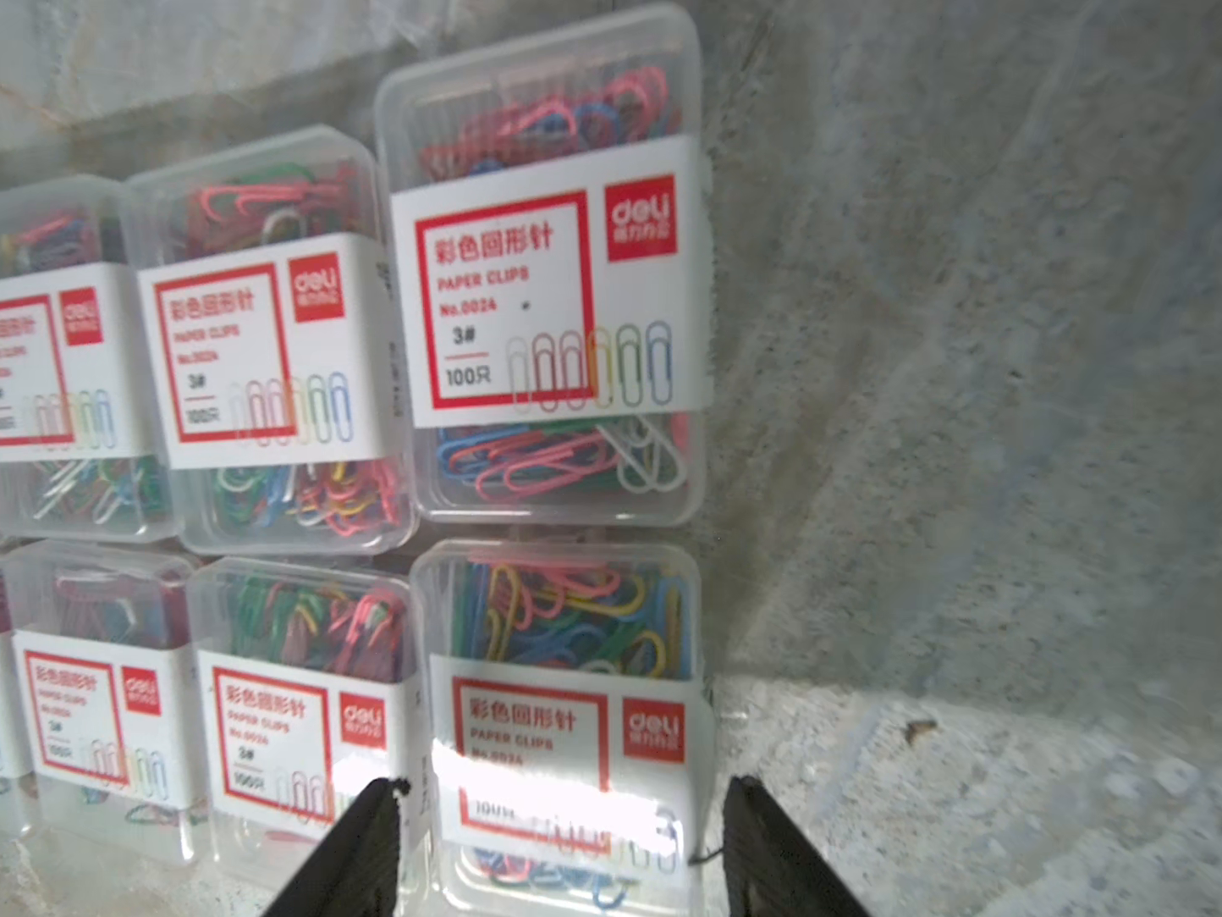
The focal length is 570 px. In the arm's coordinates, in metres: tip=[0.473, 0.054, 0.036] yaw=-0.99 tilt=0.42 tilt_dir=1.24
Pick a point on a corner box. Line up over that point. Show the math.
Corner box: pixel (569, 619)
Spot straight below the gripper: (561, 798)
Error right in the image: about 0.000 m
Error up in the image: about 0.030 m
Image right, in the arm's axes = (cos(yaw), sin(yaw)) = (cos(-0.99), sin(-0.99)) = (0.549, -0.836)
Image up, in the arm's axes = (-sin(yaw), cos(yaw)) = (0.836, 0.549)
Move = error right * image right + error up * image up = 0.000 * (0.549, -0.836) + 0.030 * (0.836, 0.549) = (0.025, 0.016) m
Target = tip + move = (0.473, 0.054) + (0.025, 0.016) = (0.498, 0.070) m
Length of the move = sqrt(0.025^2 + 0.016^2) = 0.030 m
Lined up before moving (within 0.02 m)? 0.030 >= 0.02, so no
